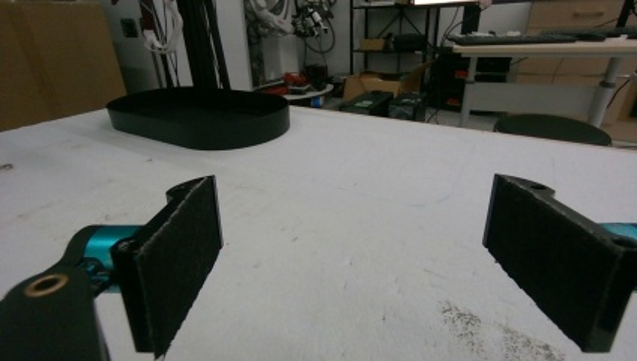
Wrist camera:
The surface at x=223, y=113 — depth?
20.4 in
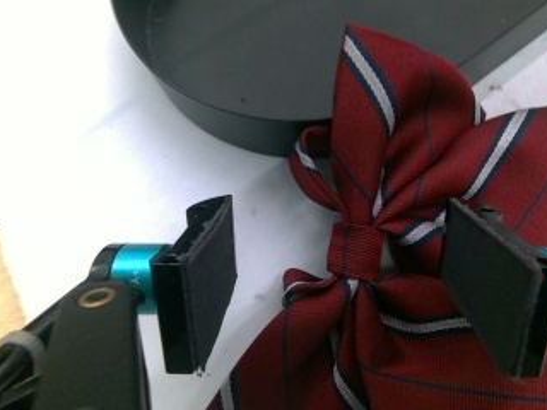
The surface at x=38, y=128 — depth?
6.7 in
